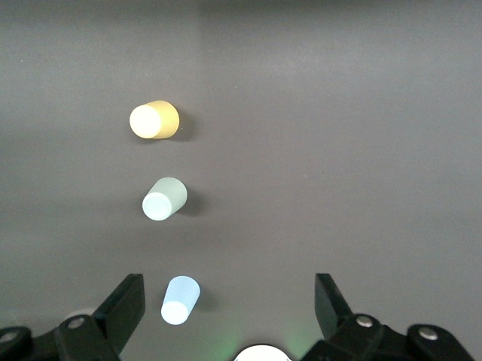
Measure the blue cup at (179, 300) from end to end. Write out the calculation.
Real span ≈ 10.6 cm
Endpoints: (171, 324), (188, 277)
Span in pixels = √((188 − 171)² + (324 − 277)²) = 50 px
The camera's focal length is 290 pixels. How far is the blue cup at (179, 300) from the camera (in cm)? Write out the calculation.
Depth = focal length × real span ÷ span in pixels = 290 × 10.6 ÷ 50 = 61.5 cm
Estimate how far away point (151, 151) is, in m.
0.60
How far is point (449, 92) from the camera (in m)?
0.55
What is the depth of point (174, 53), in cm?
55.3
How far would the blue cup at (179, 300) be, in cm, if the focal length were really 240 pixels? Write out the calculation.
Depth = focal length × real span ÷ span in pixels = 240 × 10.6 ÷ 50 = 50.9 cm
